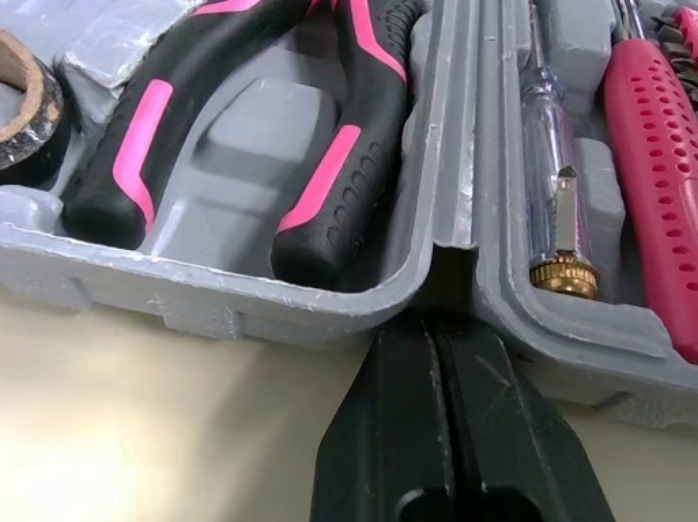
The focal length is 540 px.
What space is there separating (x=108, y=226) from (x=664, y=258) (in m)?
0.101

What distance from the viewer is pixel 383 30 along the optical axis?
0.402 ft

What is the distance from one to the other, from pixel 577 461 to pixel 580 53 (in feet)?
0.381

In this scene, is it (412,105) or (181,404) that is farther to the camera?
(412,105)

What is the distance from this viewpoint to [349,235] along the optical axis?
3.46 inches

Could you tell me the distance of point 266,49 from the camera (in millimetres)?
133

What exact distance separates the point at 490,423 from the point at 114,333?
65 millimetres

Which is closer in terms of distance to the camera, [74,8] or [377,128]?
[377,128]

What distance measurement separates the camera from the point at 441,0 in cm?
13.5

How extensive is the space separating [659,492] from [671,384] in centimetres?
2.1

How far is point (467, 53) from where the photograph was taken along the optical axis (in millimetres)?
121

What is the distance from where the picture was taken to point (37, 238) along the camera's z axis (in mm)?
77

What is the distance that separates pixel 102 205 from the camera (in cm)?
8.5

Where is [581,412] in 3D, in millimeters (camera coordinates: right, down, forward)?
(42, 28, 94)

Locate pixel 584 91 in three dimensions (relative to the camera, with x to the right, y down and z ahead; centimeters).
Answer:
(6.3, -4.5, 13.9)

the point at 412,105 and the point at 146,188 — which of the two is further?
the point at 412,105

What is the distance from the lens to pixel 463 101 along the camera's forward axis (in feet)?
0.364

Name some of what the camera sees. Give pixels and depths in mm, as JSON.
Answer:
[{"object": "open grey plastic tool case", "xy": [200, 297], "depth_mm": 79}]
